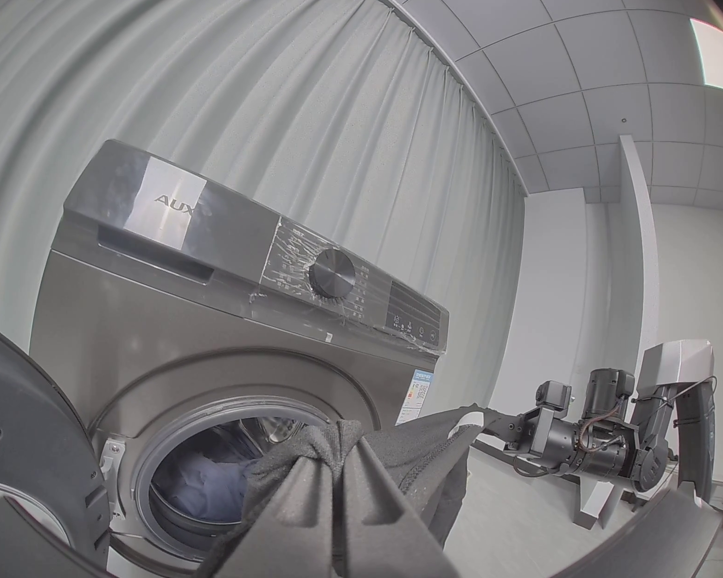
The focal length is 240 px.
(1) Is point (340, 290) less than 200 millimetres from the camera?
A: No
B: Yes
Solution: A
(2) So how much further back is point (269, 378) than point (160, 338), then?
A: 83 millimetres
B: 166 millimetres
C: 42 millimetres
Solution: A
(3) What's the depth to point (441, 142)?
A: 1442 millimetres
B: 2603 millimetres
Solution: A
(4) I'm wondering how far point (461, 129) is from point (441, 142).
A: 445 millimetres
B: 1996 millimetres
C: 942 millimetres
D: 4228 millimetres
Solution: A
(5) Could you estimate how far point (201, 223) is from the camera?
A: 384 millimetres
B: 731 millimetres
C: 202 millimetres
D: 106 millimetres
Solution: C
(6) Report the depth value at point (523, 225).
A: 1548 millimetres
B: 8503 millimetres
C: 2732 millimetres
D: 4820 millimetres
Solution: C
